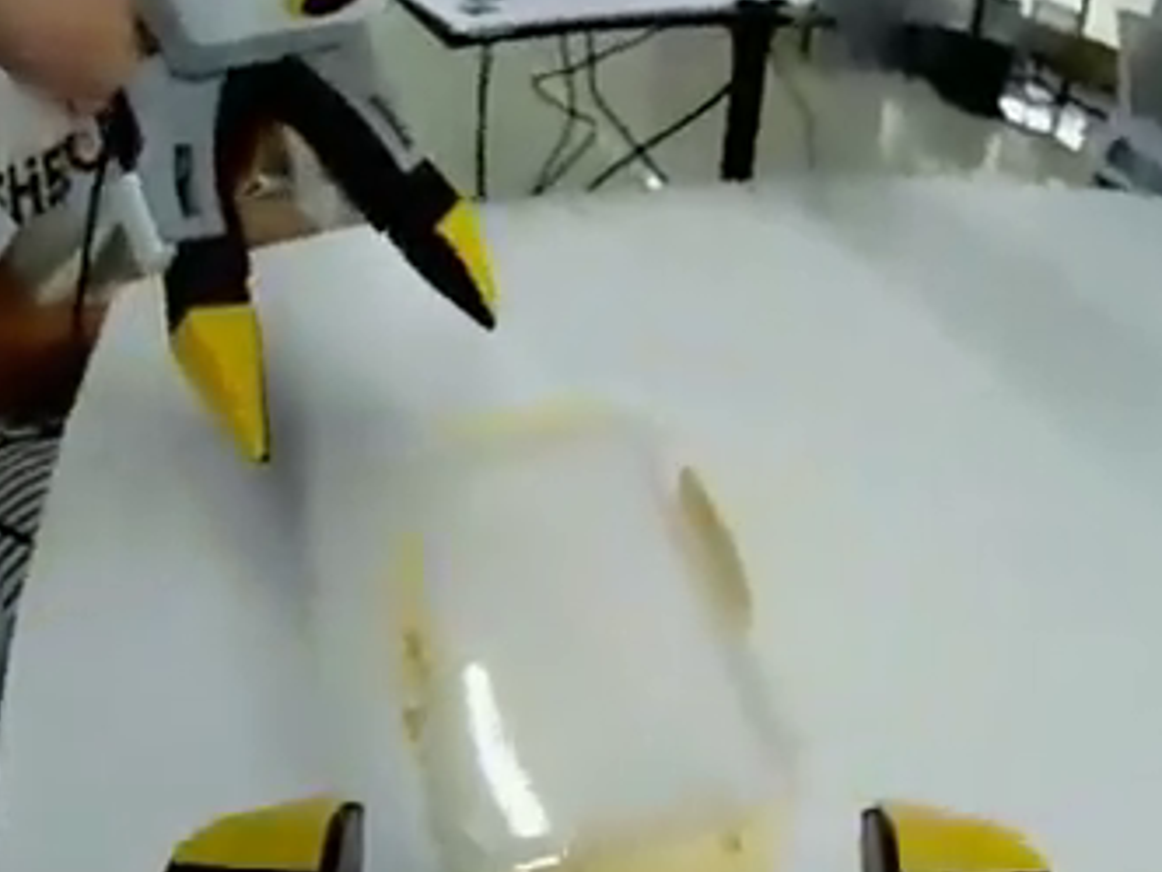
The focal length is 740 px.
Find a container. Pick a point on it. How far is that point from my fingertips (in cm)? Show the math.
Where the fingertips would meet: pixel (653, 791), depth ≈ 12.8 cm
Container: pixel (582, 670), depth ≈ 23.0 cm
Ahead = object depth - fingertip depth = 23.0 - 12.8 = 10.2 cm
Right of the fingertips ≈ -1.4 cm
Down from the fingertips ≈ 0.2 cm
Straight-line distance = √(ahead² + right² + down²) = √(10.2² + (-1.4)² + 0.2²) = 10.3 cm
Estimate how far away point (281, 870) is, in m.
0.08
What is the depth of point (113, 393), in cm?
33.2
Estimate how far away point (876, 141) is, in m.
2.97
